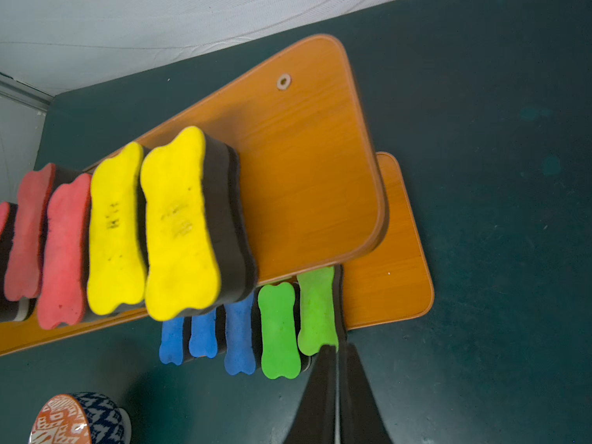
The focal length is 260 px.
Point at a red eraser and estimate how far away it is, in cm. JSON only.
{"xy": [63, 300], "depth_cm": 12.6}
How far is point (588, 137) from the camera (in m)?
0.194
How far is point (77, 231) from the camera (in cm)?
13.5
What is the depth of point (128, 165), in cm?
12.8
